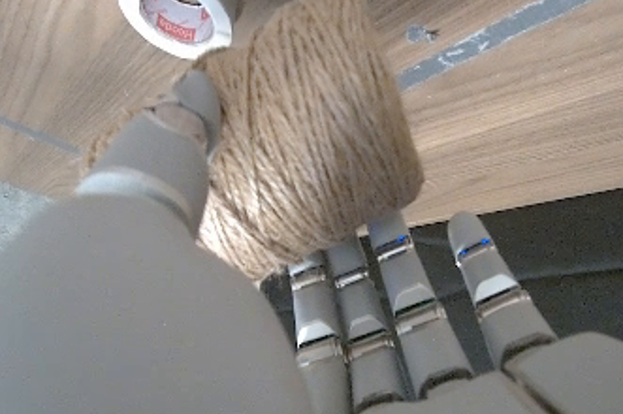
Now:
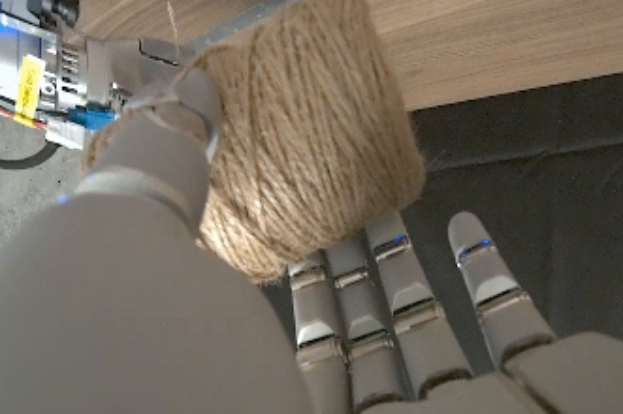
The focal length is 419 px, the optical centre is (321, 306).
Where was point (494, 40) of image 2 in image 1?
[582, 141]
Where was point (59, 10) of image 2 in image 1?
moved
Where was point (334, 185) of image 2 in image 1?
moved
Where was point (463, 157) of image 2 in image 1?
[543, 266]
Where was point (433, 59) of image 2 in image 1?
[503, 164]
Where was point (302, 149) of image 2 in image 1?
moved
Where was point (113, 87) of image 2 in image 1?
hidden
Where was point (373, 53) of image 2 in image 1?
moved
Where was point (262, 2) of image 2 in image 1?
hidden
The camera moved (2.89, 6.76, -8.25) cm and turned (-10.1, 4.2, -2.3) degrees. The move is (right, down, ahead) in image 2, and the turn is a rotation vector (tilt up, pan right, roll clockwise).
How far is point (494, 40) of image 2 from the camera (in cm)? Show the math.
In image 1: (582, 141)
Lens distortion: small, but non-square pixels can throw off triangulation
Estimated depth ≈ 44.0 cm
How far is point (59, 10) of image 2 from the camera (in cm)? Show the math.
In image 1: it moved, so can't triangulate
Estimated depth ≈ 24.1 cm
